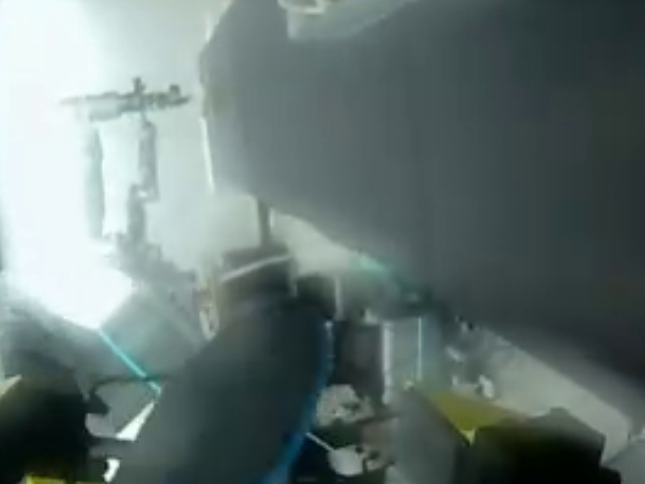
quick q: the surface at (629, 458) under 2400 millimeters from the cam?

Yes

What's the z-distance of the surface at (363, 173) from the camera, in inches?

The camera is 33.4 inches from the surface at (363, 173).

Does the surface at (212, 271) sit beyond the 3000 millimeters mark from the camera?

Yes

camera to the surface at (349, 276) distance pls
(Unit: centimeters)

Around 255.8 centimeters.

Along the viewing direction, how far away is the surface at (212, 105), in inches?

93.9 inches or so.

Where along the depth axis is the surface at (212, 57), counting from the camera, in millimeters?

Maybe 2140 millimeters.

